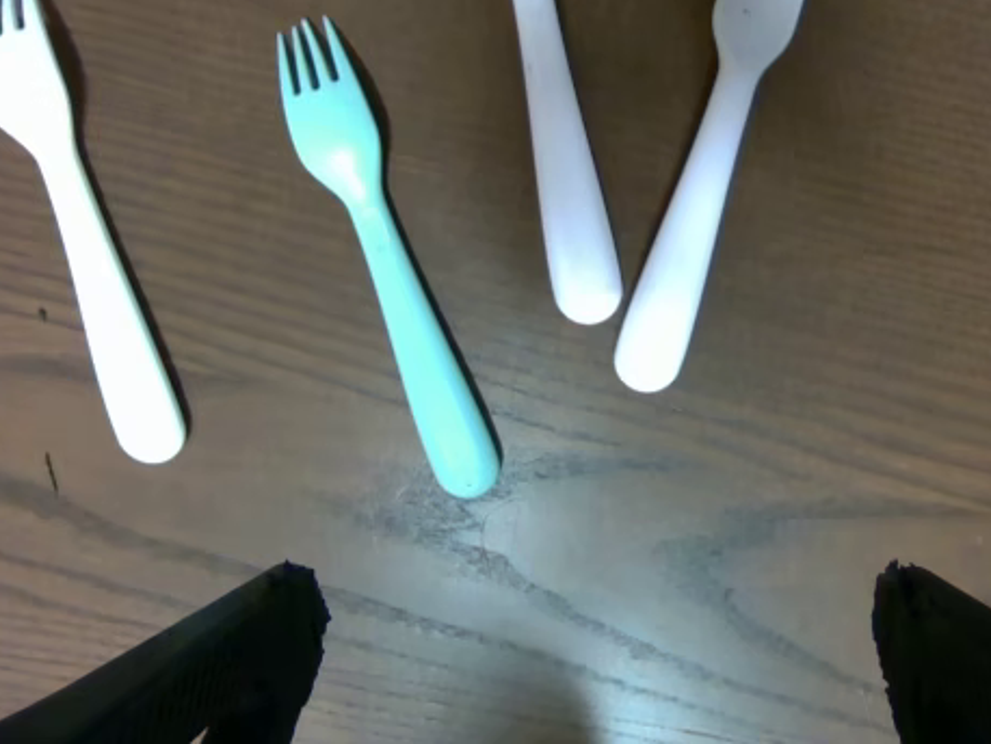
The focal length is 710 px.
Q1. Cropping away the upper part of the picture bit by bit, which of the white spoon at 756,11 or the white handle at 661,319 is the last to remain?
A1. the white handle

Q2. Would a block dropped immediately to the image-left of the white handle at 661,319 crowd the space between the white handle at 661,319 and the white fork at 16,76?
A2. yes

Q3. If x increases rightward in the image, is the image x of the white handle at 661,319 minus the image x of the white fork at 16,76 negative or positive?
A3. positive

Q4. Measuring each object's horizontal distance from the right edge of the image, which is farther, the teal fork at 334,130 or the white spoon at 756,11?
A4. the teal fork

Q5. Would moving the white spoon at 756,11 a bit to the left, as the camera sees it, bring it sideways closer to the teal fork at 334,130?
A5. yes

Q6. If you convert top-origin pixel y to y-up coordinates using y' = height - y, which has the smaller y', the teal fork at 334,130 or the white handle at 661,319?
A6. the white handle

